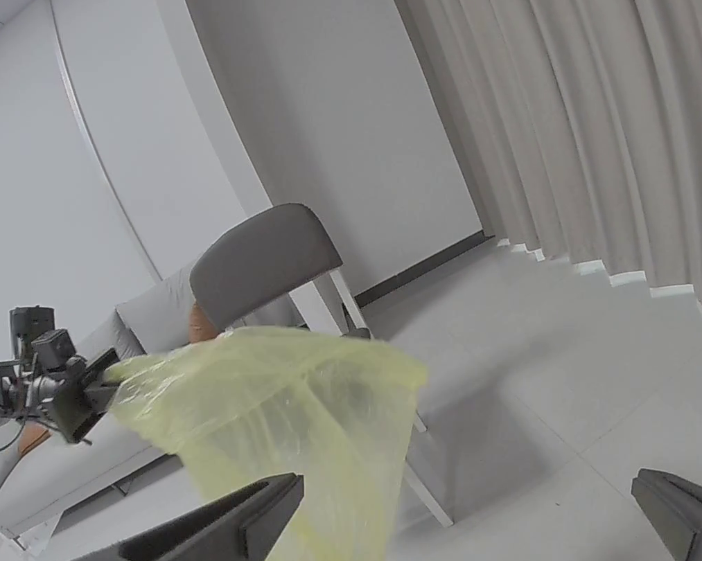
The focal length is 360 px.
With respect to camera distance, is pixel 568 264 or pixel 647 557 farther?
pixel 568 264

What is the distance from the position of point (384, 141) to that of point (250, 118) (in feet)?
2.72

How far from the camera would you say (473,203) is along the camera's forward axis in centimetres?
235.1

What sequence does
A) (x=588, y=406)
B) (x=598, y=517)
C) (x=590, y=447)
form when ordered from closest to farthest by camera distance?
(x=598, y=517) → (x=590, y=447) → (x=588, y=406)

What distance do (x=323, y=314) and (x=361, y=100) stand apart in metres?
1.36

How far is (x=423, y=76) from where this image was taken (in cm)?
213.7

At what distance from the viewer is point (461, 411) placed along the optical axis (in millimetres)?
1066

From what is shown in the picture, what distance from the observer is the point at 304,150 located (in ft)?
7.19

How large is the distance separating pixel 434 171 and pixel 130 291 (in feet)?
6.78

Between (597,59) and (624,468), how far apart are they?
118.8cm

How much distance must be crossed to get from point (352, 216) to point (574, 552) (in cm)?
208.0

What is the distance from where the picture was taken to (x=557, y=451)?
2.400ft

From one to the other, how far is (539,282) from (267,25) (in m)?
2.18

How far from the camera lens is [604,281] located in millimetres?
1247

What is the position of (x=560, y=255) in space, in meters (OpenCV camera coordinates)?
(1.050, -0.142, 1.605)

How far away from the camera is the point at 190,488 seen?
1468mm

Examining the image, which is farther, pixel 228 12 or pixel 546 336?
pixel 228 12

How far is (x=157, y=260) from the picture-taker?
7.188 feet

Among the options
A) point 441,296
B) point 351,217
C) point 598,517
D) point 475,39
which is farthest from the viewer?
point 351,217

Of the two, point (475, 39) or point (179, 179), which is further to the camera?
point (179, 179)

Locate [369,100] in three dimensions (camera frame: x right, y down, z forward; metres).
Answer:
(0.067, -1.122, 2.151)

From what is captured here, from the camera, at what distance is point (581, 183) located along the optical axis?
124.2 centimetres

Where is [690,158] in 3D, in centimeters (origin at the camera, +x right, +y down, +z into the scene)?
(88.7, -36.2, 65.3)
